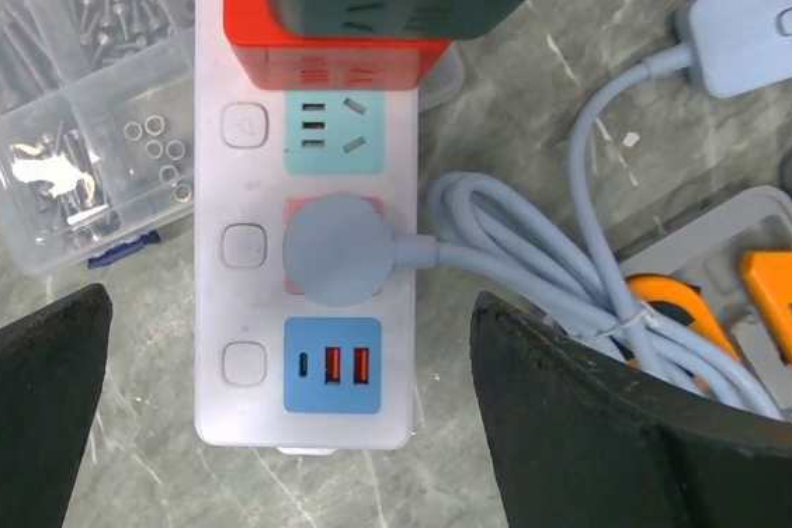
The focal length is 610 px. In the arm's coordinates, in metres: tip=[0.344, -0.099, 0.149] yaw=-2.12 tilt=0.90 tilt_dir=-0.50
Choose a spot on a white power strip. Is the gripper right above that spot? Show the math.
White power strip: pixel (288, 350)
Where the gripper would land: (303, 284)
Gap right in the picture ≈ -0.006 m
Gap up in the picture ≈ -0.025 m
Picture right, in the arm's axes = (cos(yaw), sin(yaw)) = (cos(-2.12), sin(-2.12)) = (-0.522, -0.853)
Picture up, in the arm's axes = (-sin(yaw), cos(yaw)) = (0.853, -0.522)
Move = gap right × picture right + gap up × picture up = -0.006 × (-0.522, -0.853) + (-0.025) × (0.853, -0.522) = (-0.018, 0.018) m
Target = tip + move = (0.344, -0.099) + (-0.018, 0.018) = (0.326, -0.081) m
Length of the move = √((-0.018)² + 0.018²) = 0.025 m
Lined up (within 0.02 m)? 0.025 ≥ 0.02, so no
